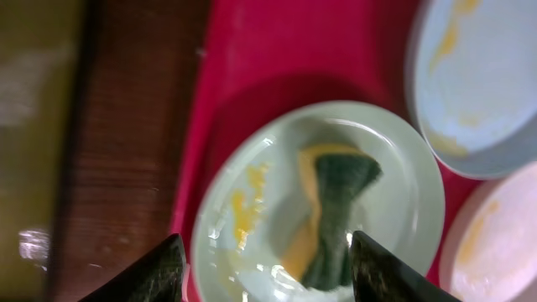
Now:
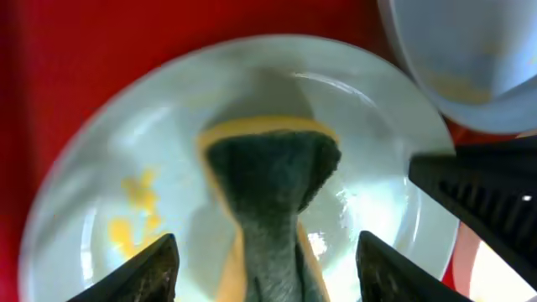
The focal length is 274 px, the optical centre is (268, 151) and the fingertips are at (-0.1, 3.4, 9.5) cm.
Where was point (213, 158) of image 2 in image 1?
[318, 163]
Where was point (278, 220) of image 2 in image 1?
[347, 203]
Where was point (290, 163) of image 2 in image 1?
[358, 171]
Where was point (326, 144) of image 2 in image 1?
[374, 164]
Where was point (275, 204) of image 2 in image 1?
[347, 193]
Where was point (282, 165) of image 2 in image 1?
[354, 172]
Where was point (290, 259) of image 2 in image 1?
[348, 229]
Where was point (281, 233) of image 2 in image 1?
[346, 211]
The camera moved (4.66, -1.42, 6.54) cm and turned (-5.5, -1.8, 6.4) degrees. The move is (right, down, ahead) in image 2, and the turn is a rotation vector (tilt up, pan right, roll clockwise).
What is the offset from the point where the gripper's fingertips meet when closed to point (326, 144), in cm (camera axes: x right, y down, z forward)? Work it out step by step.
Match in image 1: (374, 164)
Lens distortion: small
Corrected for the turn = (374, 164) rotated by (5.5, 1.8, -6.4) degrees = (384, 125)
Disparity in x = 384 - 326 = 58 px
Pixels from centre = 384 - 268 = 116 px
Depth = (focal length * move right - pixels from centre * move ahead) / disparity = (274 * 4.66 - 116 * 6.54) / 58 = (1276.84 - 758.64) / 58 = 518.2 / 58 = 8.9 cm
Right of the camera = (x - centre x) * depth / focal length = (326 - 268) * 8.9 / 274 = 1.9 cm
Down from the camera = (y - centre y) * depth / focal length = (144 - 151) * 8.9 / 274 = -0.2 cm
Offset = (right, down, depth) - fingertips = (1.9, -0.2, 8.9) - (-0.1, 3.4, 9.5) = (2.0, -3.6, -0.6) cm
Between the fingers? no
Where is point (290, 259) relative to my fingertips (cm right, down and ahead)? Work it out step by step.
Match in image 1: (348, 229)
Lens distortion: small
Corrected for the turn = (348, 229) rotated by (5.5, 1.8, -6.4) degrees = (362, 192)
Disparity in x = 362 - 290 = 72 px
Pixels from centre = 362 - 268 = 94 px
Depth = (focal length * move right - pixels from centre * move ahead) / disparity = (274 * 4.66 - 94 * 6.54) / 72 = (1276.84 - 614.76) / 72 = 662.08 / 72 = 9.2 cm
Right of the camera = (x - centre x) * depth / focal length = (290 - 268) * 9.2 / 274 = 0.7 cm
Down from the camera = (y - centre y) * depth / focal length = (259 - 151) * 9.2 / 274 = 3.6 cm
Offset = (right, down, depth) - fingertips = (0.7, 3.6, 9.2) - (-0.1, 3.4, 9.5) = (0.8, 0.2, -0.3) cm
Between the fingers? yes
